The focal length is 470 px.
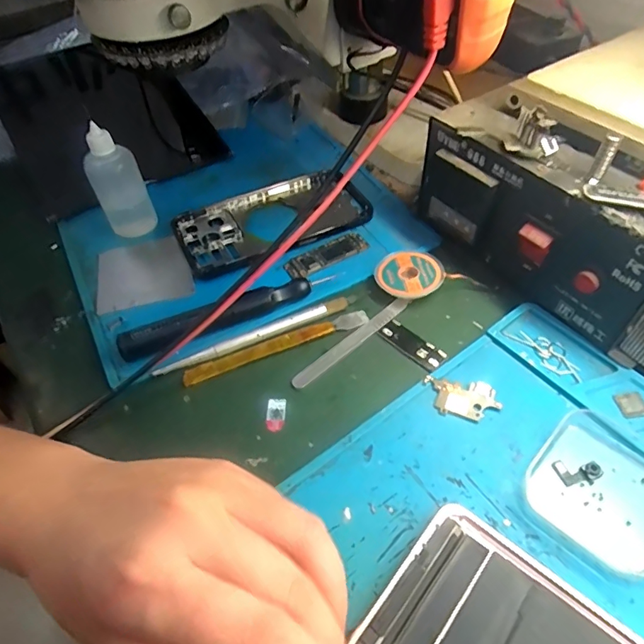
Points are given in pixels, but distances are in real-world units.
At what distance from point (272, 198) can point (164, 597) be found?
306 millimetres

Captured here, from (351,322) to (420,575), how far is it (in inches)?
5.96

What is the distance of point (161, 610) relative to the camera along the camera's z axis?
14.0 cm

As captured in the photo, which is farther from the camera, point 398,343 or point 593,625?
point 398,343

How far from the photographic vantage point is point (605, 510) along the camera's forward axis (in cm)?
21.9

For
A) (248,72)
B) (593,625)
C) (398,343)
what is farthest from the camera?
(248,72)

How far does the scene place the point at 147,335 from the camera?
0.928 ft

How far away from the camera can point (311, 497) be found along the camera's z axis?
231 millimetres

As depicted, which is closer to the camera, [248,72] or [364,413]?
[364,413]

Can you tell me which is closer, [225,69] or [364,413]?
[364,413]

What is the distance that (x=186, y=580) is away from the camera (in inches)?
5.76

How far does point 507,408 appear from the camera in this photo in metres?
0.257

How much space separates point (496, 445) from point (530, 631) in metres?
0.082

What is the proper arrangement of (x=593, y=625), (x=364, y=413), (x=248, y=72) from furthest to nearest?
(x=248, y=72)
(x=364, y=413)
(x=593, y=625)

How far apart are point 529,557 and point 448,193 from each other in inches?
8.48

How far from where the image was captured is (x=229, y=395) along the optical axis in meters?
0.275

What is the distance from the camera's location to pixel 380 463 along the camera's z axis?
0.793 feet

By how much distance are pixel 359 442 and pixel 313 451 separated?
2.5 centimetres

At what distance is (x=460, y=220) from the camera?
307 mm

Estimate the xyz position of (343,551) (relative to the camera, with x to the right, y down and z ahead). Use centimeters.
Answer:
(1.0, 10.6, 21.5)

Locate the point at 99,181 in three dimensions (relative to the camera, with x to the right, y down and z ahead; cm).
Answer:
(-15.6, -9.8, 32.7)

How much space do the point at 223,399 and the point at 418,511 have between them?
0.124 meters

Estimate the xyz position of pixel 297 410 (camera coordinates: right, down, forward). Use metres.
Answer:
(-0.014, 0.051, 0.267)
